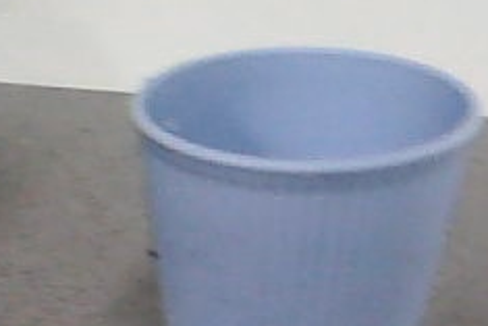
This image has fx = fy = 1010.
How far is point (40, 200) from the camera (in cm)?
44.3
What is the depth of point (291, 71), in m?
0.279
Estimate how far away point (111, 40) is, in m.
0.553
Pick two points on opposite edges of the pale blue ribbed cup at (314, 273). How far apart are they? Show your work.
Actual size: about 6.9 cm
Endpoints: (152, 225), (424, 306)
Apparent size = sqrt((424 - 152)^2 + (306 - 225)^2) = 284 px
